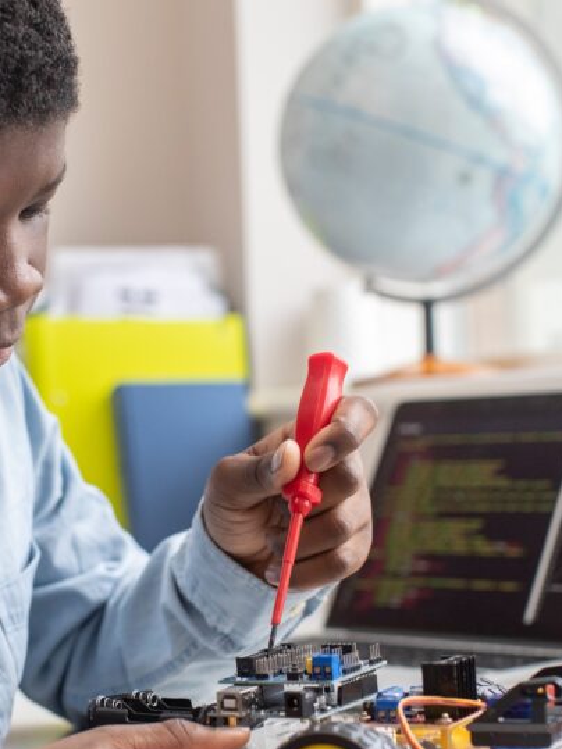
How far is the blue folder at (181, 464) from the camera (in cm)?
188.4
